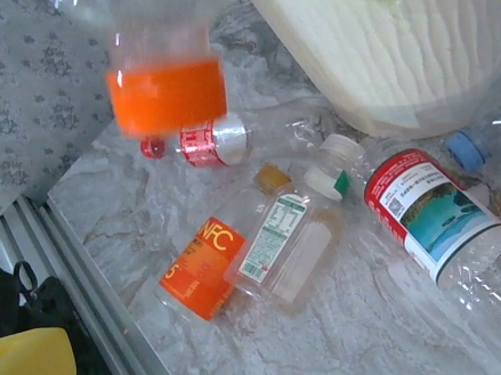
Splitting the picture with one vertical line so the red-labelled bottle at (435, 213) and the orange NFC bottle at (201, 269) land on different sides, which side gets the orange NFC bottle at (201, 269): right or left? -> left
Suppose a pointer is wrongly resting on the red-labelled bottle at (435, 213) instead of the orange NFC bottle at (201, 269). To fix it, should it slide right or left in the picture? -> left
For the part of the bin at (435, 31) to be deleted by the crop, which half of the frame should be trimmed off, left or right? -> right
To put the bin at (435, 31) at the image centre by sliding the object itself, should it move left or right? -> left
